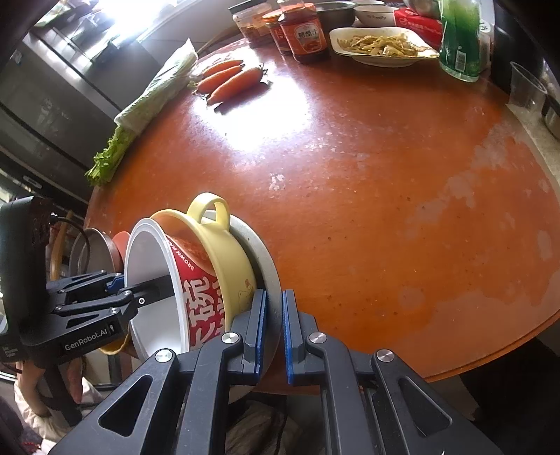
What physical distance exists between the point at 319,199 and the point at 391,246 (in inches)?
2.79

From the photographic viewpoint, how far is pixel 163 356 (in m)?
0.063

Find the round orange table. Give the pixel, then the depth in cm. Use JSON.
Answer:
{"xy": [385, 195], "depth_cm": 15.9}

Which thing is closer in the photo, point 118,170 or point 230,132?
point 230,132

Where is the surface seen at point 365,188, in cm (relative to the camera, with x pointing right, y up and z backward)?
(7.4, 4.3, -16.7)

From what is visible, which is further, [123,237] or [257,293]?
[123,237]

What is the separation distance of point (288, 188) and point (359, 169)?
0.067 meters

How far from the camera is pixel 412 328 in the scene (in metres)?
0.120

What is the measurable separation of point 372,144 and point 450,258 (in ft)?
0.409

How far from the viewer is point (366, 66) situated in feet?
0.725

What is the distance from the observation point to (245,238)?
0.124m

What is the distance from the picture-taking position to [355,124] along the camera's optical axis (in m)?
0.192

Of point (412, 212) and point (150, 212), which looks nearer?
point (412, 212)

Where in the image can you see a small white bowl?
(374, 15)

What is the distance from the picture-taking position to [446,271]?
12.2 cm

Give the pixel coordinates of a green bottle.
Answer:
(460, 38)

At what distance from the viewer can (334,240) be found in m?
0.163

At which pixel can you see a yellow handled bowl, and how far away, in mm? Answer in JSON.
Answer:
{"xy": [224, 259], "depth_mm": 104}

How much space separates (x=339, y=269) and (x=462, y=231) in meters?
0.109

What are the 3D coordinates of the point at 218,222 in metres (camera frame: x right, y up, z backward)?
(-0.033, 0.010, -0.122)

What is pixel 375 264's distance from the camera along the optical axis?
0.145 metres
